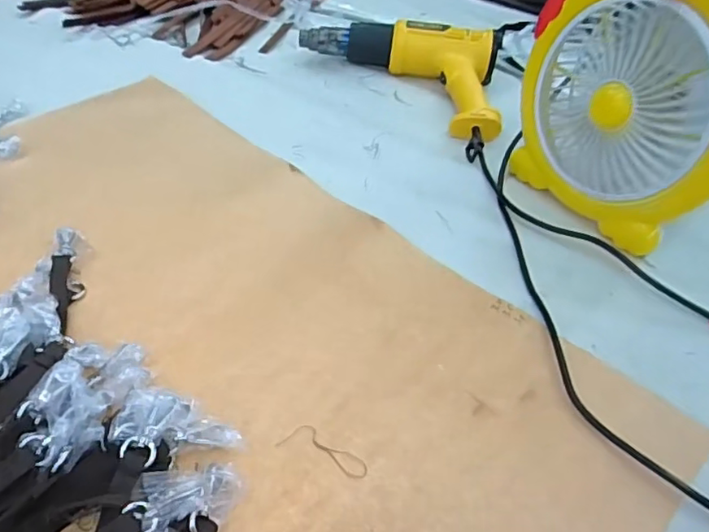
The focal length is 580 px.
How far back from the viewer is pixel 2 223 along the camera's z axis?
571 mm

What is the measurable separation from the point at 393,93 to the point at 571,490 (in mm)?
591

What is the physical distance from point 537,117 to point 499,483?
40.8 cm

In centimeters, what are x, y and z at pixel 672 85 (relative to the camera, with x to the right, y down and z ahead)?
(27.8, -15.6, 54.6)

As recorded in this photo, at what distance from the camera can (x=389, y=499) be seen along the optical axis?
1.310 feet

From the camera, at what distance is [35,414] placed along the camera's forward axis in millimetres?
385

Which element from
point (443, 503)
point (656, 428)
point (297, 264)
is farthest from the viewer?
point (297, 264)

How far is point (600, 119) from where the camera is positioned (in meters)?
0.589

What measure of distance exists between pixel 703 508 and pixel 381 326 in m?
0.277

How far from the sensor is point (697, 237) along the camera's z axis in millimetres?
670

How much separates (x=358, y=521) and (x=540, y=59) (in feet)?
1.647

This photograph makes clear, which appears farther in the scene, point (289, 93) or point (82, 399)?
point (289, 93)

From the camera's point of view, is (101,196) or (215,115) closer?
(101,196)

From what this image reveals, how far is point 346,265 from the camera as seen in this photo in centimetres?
57.3

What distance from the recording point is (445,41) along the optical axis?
837 millimetres

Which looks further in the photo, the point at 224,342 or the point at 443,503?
the point at 224,342

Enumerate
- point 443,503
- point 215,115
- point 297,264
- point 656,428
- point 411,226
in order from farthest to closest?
point 215,115 → point 411,226 → point 297,264 → point 656,428 → point 443,503

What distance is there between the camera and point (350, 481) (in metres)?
0.409

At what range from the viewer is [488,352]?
0.507 metres

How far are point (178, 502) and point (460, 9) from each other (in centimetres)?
97.0

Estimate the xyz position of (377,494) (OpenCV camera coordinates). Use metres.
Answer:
(0.017, 0.166, 0.403)

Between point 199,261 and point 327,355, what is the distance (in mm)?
174

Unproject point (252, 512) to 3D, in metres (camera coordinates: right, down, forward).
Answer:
(-0.072, 0.173, 0.385)
